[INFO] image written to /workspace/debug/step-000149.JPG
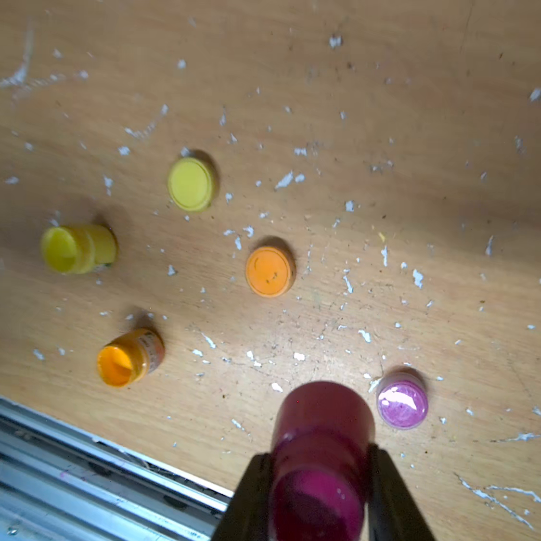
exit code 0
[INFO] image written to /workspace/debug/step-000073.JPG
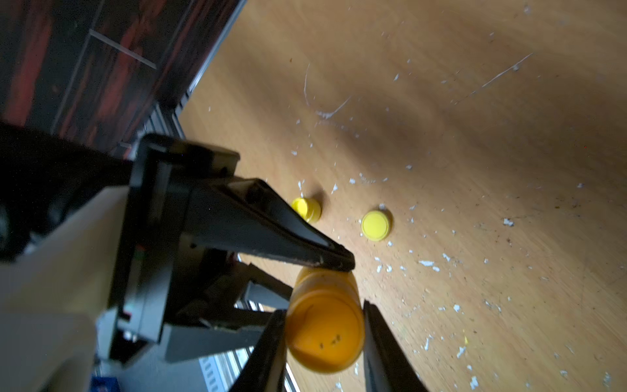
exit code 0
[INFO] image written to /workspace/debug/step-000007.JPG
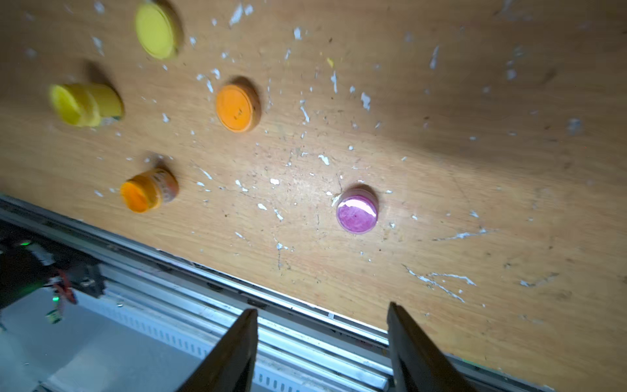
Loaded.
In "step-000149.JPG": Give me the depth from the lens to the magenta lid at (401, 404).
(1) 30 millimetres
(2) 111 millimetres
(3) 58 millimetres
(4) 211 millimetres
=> (4) 211 millimetres
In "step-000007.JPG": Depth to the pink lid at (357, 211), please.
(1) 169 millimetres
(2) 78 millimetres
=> (1) 169 millimetres
